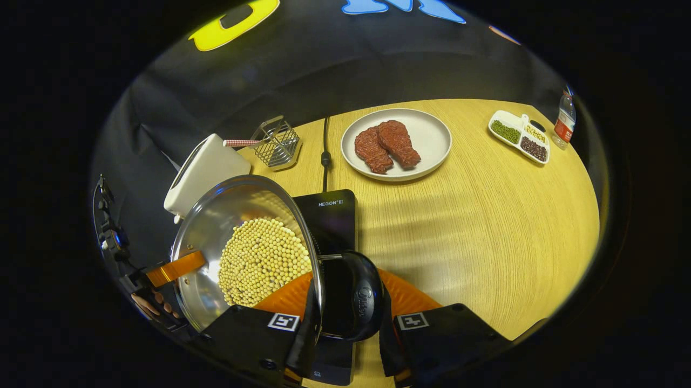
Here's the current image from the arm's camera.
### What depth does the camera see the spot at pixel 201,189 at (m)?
Approximately 0.26 m.

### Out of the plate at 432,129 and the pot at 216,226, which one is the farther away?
The plate is deeper.

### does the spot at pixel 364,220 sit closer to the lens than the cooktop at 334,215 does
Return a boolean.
false

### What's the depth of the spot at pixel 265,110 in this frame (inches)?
About 17 in.

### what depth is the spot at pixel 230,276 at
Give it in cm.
The depth is 19 cm.

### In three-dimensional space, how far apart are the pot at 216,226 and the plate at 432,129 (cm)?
44 cm or so.

